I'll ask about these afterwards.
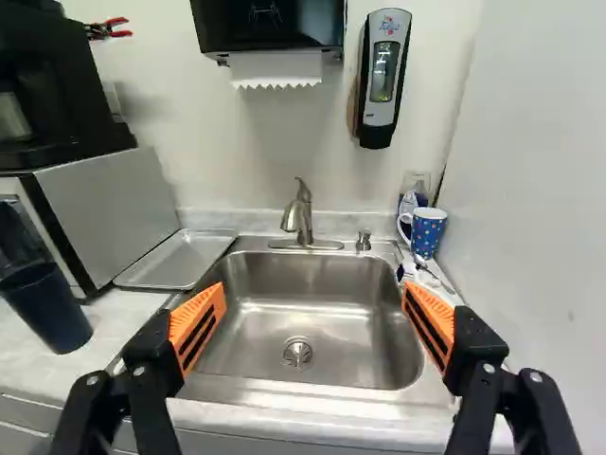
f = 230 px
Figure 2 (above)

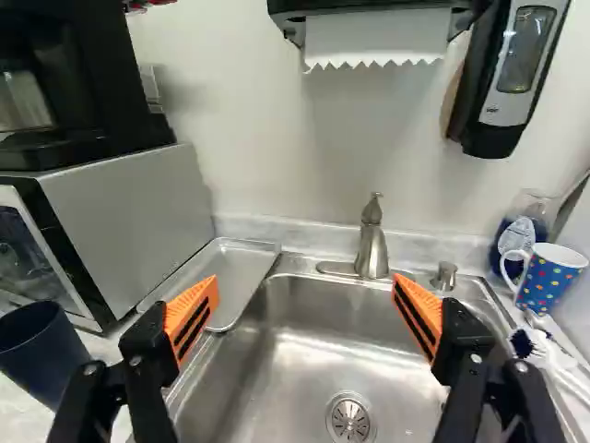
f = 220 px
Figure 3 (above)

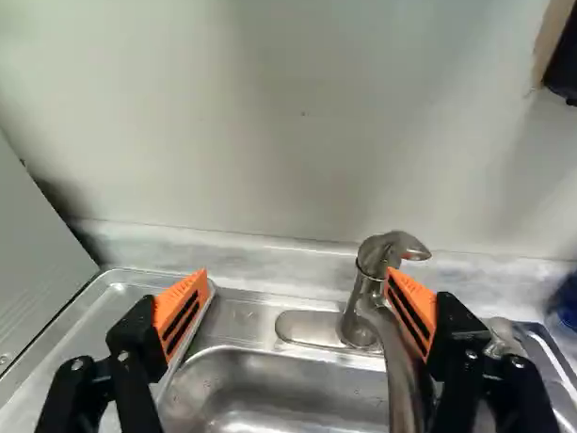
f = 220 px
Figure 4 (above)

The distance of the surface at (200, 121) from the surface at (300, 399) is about 47.3 cm.
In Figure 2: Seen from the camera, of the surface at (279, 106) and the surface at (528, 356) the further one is the surface at (279, 106).
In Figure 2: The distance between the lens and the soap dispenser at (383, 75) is 54.8 cm.
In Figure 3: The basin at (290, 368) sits 59.0 cm from the camera.
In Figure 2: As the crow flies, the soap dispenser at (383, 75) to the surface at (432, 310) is 60.8 cm.
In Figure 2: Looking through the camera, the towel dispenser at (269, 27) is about 42.1 cm away.
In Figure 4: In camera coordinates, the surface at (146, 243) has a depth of 42.7 cm.
